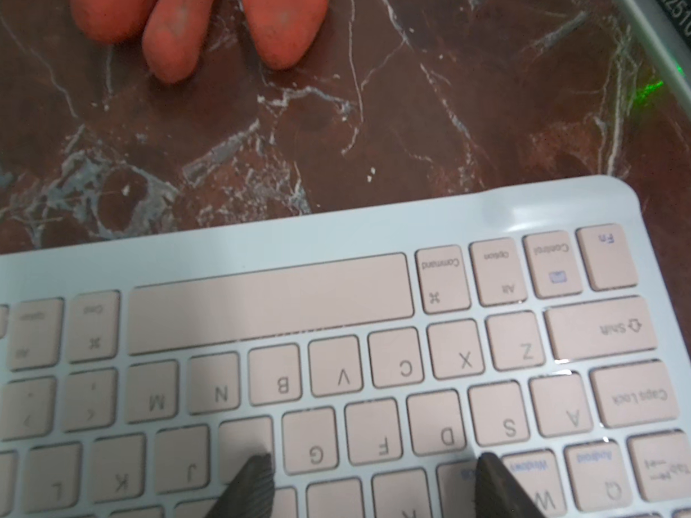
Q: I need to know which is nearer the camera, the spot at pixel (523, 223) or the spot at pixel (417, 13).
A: the spot at pixel (523, 223)
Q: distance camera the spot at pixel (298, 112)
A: 5.3 in
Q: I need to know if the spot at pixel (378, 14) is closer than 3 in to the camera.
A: no
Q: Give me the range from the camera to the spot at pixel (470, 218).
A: 4.6 in
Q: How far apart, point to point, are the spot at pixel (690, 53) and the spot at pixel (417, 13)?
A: 3.9 in
